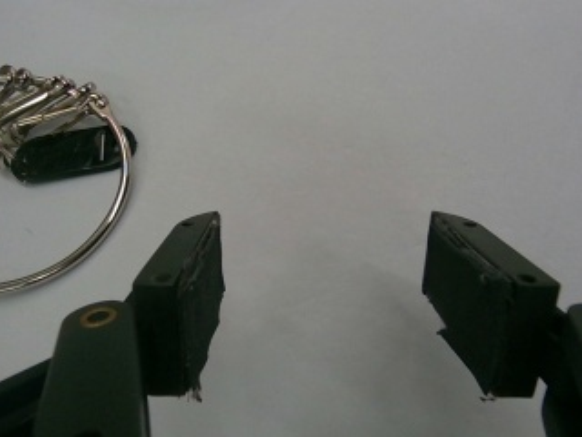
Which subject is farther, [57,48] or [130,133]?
[57,48]

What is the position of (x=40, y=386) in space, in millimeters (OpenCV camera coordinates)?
(-40, 27, 62)

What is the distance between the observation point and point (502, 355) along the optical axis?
0.069 meters

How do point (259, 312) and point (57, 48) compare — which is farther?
point (57, 48)

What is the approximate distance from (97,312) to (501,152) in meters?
0.142

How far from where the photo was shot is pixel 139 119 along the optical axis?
0.539ft

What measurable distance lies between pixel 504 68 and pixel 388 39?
0.169 feet

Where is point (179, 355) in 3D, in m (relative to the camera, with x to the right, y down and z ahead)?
(-0.019, 0.024, 0.069)

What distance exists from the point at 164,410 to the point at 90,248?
0.060m

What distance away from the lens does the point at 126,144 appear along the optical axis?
150 millimetres

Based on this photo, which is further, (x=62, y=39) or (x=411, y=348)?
(x=62, y=39)

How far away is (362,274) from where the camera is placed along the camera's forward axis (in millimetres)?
126

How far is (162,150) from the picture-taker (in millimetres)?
156

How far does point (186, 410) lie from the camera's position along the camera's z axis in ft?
0.358

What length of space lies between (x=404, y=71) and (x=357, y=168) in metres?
0.056

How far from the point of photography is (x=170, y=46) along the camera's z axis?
18.7 cm

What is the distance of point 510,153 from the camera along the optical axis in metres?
0.145

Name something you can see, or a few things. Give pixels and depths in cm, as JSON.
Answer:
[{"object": "black fob", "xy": [70, 153], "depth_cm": 15.1}]
